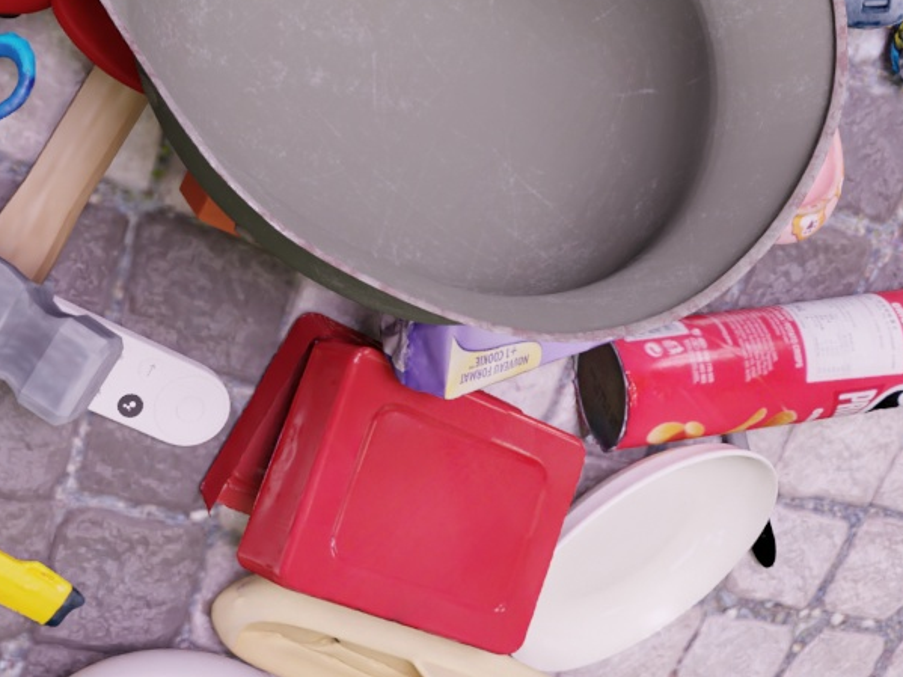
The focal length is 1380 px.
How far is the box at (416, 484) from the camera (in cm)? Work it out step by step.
Opposite edges: (237, 420), (548, 569)
Real size across the view ≈ 17.6 cm
Size in the image = √((548 − 237)² + (569 − 420)²) = 345 px
Depth = focal length × real size / size in the image = 1380 × 17.6 / 345 = 70.4 cm
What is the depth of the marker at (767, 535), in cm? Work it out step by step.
Opposite edges: (734, 433), (769, 568)
Real size across the view ≈ 8.5 cm
Size in the image = √((769 − 734)² + (568 − 433)²) = 139 px
Depth = focal length × real size / size in the image = 1380 × 8.5 / 139 = 84.4 cm
